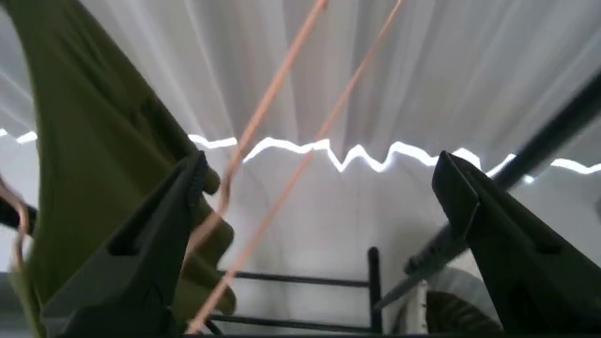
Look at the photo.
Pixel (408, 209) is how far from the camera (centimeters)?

123.4 cm.

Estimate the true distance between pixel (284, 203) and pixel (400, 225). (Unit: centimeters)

47.3 cm.

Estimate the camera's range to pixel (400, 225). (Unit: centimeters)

120.0 cm.

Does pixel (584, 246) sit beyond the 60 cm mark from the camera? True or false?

True.

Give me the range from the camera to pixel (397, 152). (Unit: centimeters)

134.4 cm.

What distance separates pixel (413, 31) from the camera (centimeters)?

85.8 cm.

